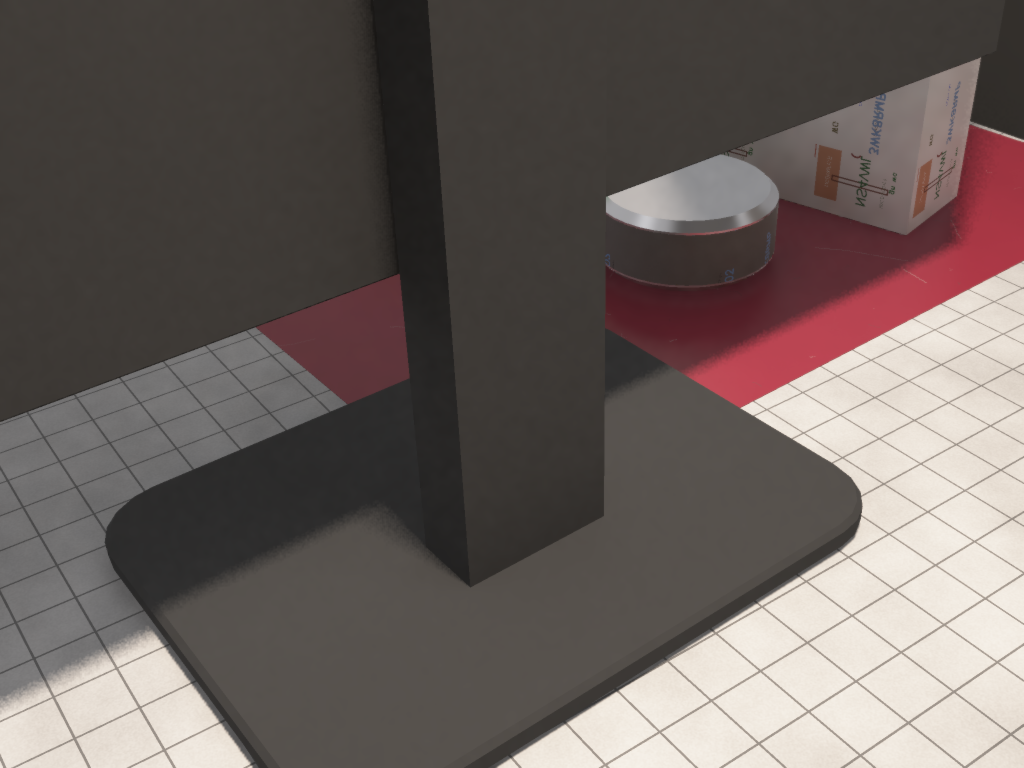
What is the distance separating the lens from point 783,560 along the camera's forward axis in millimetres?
397

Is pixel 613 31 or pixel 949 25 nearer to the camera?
pixel 613 31

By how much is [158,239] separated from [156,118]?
0.098ft

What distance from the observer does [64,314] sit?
297 millimetres

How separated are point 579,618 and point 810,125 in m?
0.33

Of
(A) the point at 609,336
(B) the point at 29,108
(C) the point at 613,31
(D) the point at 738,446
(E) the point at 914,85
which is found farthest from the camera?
(E) the point at 914,85

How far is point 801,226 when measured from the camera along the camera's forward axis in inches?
24.14

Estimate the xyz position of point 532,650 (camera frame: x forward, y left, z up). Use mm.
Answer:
(368, -6, -78)

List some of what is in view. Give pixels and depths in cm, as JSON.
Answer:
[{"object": "can", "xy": [694, 226], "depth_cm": 54.4}]

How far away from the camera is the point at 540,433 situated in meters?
0.38

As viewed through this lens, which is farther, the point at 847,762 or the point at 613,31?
the point at 613,31

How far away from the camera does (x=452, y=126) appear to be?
310 millimetres

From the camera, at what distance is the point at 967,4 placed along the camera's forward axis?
465 mm

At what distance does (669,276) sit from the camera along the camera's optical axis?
556mm

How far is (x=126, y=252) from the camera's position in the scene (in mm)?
300

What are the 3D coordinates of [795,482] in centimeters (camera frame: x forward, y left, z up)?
(42.9, -9.7, -3.4)

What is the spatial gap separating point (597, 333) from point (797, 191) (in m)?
0.29

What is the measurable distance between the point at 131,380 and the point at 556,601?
22.8 cm
